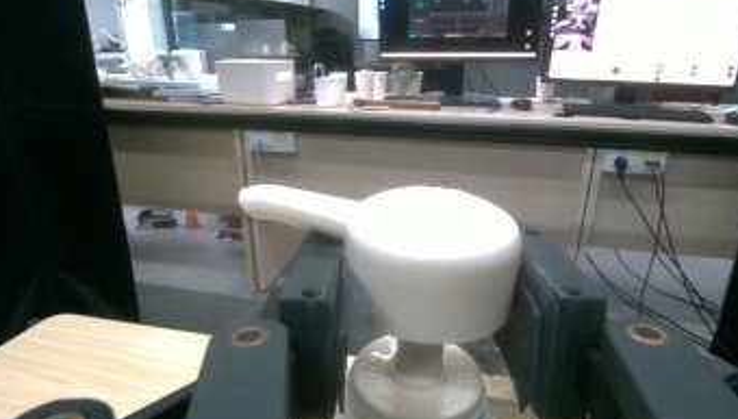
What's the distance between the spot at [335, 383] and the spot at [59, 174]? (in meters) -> 1.537 m
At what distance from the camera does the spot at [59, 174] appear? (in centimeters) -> 134.2 cm
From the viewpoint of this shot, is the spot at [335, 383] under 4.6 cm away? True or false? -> false
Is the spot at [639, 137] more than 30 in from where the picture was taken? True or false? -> true
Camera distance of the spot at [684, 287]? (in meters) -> 1.615 m
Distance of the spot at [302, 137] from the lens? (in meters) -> 1.676 m
